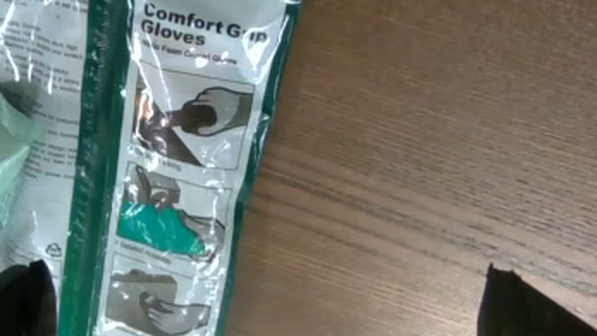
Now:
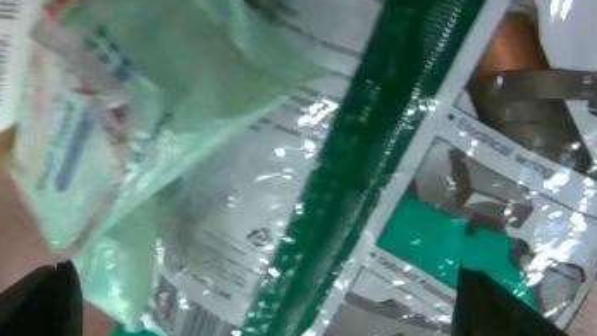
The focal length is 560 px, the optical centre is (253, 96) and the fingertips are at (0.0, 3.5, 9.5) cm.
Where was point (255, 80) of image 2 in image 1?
[13, 142]
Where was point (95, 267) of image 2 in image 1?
out of view
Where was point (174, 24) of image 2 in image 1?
out of view
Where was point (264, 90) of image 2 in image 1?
[16, 146]
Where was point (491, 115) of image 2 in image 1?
[146, 143]
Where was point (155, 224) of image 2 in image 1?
out of view
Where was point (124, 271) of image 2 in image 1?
out of view
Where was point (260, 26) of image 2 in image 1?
[15, 114]
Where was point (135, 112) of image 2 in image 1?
out of view
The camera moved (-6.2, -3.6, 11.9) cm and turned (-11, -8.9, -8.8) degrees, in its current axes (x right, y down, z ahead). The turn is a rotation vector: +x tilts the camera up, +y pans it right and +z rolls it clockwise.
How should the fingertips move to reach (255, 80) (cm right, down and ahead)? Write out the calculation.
In image 1: (13, 142)
Lens distortion: small
Corrected for the turn = (13, 142) rotated by (11, 8.9, 8.8) degrees = (113, 5)
Parallax in x = 113 − 255 = -142 px
Pixels from centre = 113 − 253 = -140 px
Depth = (focal length × move right − pixels from centre × move ahead) / parallax = (560 × (-6.2) − (-140) × 11.9) / (-142) = (-3472 − (-1666)) / (-142) = -1806 / (-142) = 12.7 cm
Right of the camera = (x − centre x) × depth / focal length = (255 − 253) × 12.7 / 560 = 0.0 cm
Down from the camera = (y − centre y) × depth / focal length = (80 − 96) × 12.7 / 560 = -0.4 cm
Offset = (right, down, depth) − fingertips = (0.0, -0.4, 12.7) − (0.0, 3.5, 9.5) = (0.0, -3.9, 3.2) cm
Between the fingers? no
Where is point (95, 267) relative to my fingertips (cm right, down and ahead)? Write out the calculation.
In image 1: out of view, so can't triangulate
Depth ≈ 16.9 cm
Right of the camera = (x − centre x) × depth / focal length = (95 − 253) × 16.9 / 560 = -4.8 cm
Down from the camera = (y − centre y) × depth / focal length = (267 − 96) × 16.9 / 560 = 5.2 cm
Offset = (right, down, depth) − fingertips = (-4.8, 5.2, 16.9) − (0.0, 3.5, 9.5) = (-4.8, 1.7, 7.4) cm
Between the fingers? no
